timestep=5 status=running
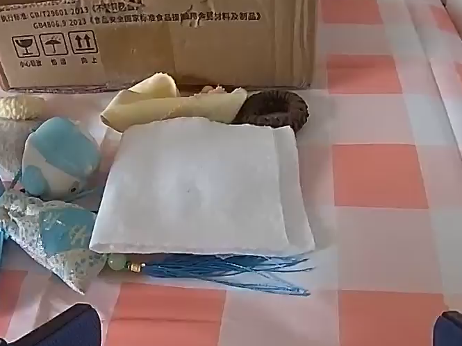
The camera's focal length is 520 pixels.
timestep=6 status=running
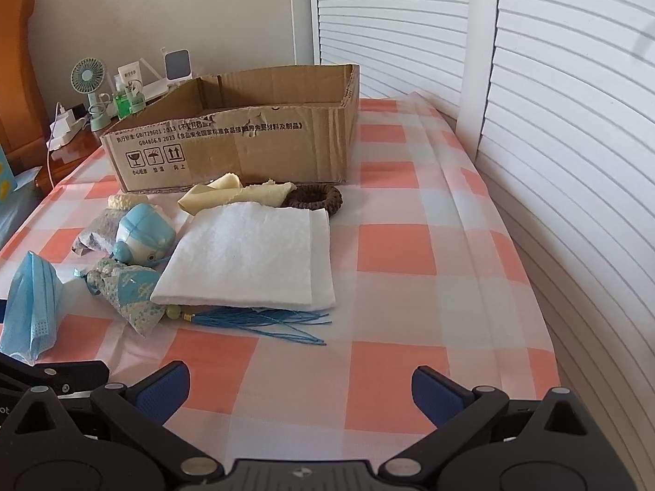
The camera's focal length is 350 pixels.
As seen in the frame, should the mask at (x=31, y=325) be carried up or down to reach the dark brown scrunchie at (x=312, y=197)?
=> up
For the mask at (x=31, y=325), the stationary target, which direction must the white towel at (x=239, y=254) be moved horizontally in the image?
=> left
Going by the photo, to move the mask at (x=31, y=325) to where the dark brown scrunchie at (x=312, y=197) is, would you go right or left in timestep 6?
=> right
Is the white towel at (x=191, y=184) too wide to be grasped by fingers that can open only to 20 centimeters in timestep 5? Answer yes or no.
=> no
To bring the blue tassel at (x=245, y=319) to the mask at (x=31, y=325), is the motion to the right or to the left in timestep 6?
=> left
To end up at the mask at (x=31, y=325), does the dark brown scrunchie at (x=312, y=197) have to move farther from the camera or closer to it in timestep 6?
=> closer
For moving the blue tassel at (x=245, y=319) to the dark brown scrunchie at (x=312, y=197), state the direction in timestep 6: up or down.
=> up
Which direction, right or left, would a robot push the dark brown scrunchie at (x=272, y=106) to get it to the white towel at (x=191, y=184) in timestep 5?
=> left
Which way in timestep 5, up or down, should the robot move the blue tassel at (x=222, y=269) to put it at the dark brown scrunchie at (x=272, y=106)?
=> up
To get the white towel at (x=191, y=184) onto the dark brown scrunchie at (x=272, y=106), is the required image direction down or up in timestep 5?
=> up
